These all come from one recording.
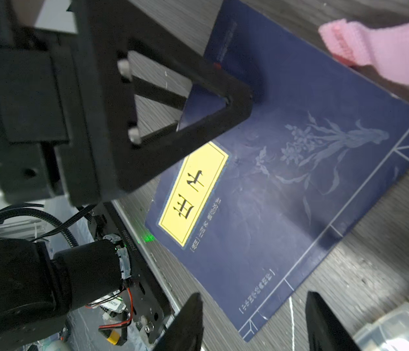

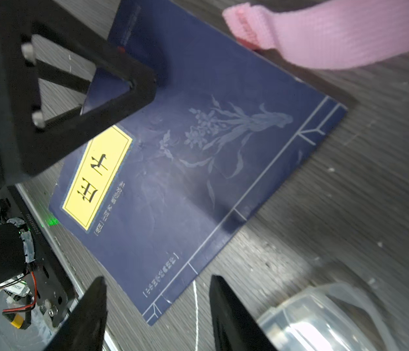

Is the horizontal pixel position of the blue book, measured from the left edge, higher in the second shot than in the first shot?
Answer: No.
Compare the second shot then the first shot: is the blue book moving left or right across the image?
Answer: Right.
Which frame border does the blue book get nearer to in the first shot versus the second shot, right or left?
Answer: Right.
